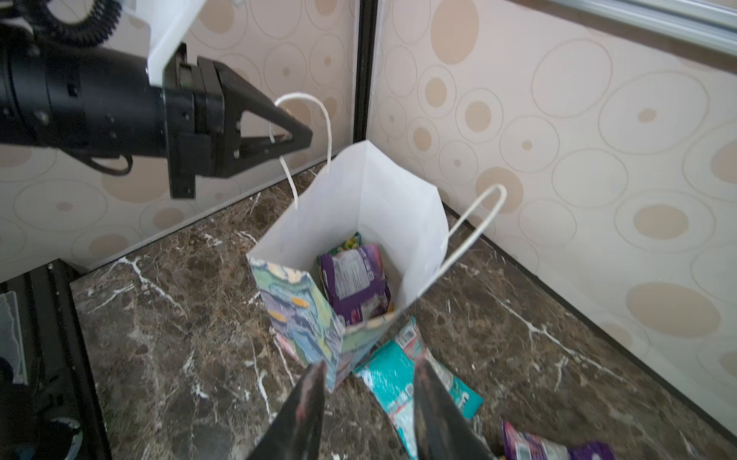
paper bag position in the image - (366, 199)
